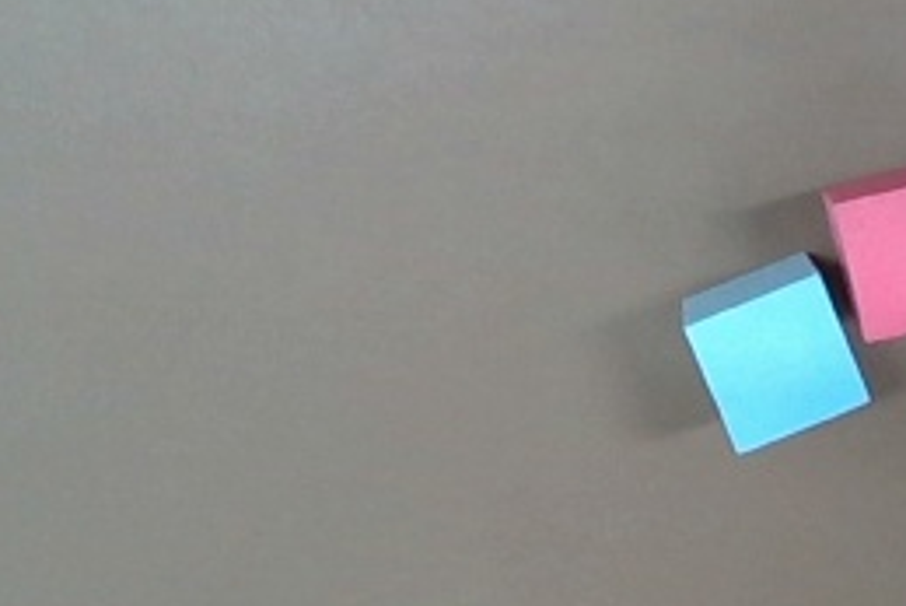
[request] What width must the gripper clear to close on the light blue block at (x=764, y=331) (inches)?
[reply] Around 2.4 in across.
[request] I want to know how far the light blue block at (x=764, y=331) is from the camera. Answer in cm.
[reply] It's about 55.9 cm away.
